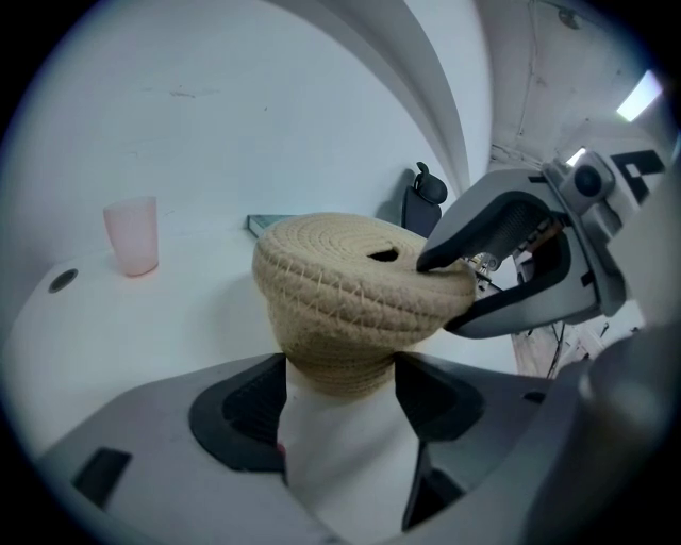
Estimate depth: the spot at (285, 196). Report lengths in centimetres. 39.6 centimetres
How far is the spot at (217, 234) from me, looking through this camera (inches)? 11.6 inches
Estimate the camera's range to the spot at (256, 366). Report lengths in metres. 0.062 metres
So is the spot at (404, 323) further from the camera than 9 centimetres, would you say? no
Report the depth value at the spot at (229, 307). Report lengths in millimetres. 161 millimetres
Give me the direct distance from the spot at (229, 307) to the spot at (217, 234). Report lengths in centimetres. 23.2 centimetres
